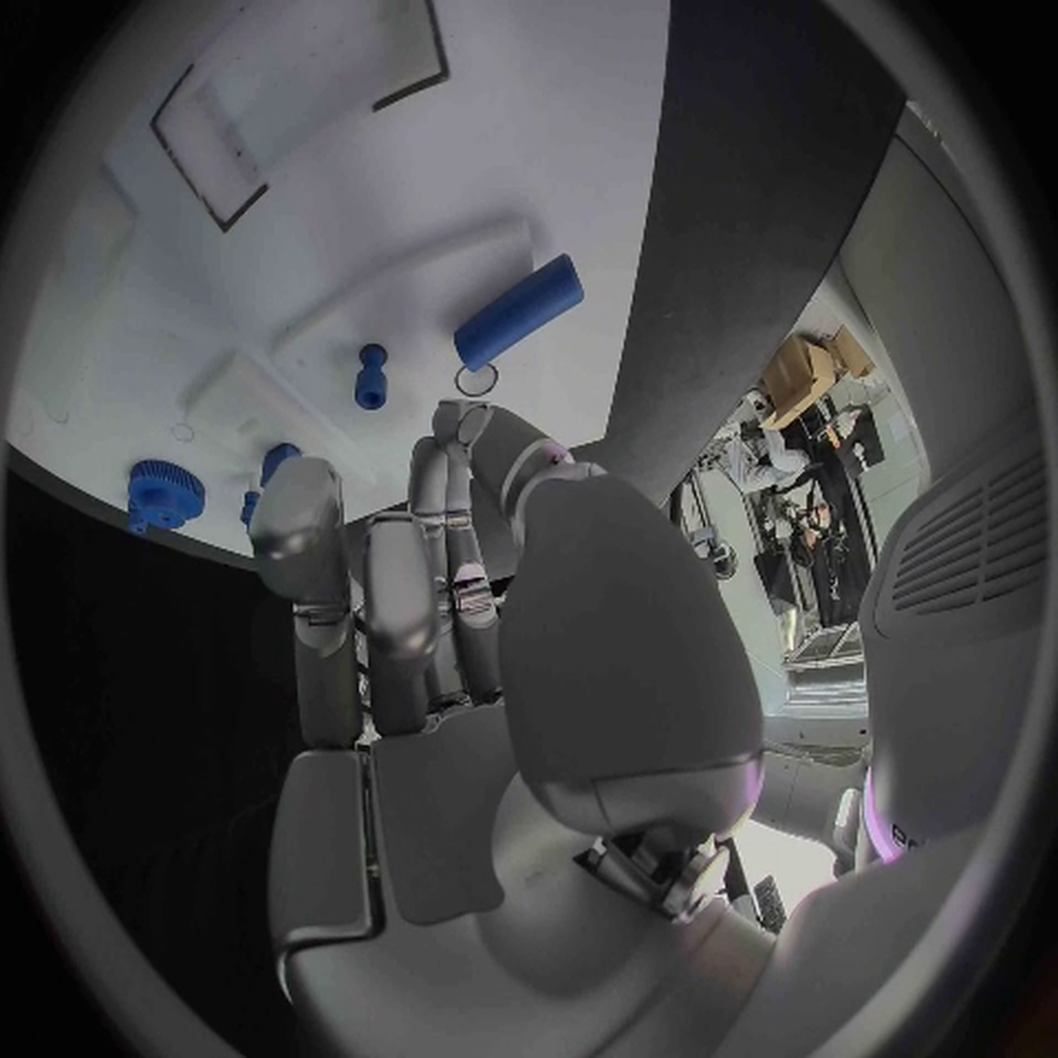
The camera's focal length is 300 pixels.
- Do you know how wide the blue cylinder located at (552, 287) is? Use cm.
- 1.6 cm
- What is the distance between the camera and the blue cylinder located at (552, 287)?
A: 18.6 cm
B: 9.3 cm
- B: 9.3 cm
